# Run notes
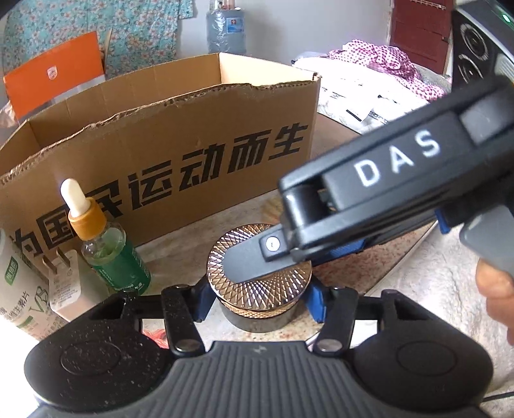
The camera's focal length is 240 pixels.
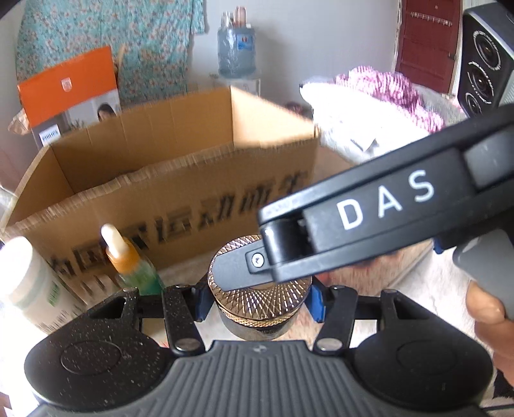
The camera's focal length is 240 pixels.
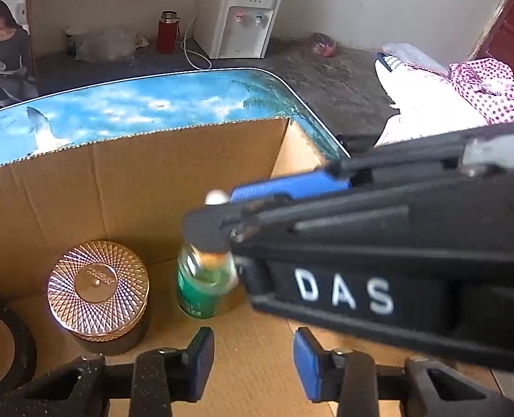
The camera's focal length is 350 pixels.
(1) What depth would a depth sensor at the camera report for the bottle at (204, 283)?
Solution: about 18.4 centimetres
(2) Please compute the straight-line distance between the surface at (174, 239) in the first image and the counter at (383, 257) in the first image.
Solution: about 18.1 centimetres
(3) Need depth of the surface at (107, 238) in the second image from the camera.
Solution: about 13.5 centimetres
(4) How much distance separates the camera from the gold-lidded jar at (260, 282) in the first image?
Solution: about 11.6 centimetres
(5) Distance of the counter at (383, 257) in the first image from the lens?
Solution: about 18.5 centimetres
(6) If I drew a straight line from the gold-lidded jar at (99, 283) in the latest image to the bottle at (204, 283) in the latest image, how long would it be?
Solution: about 5.9 centimetres
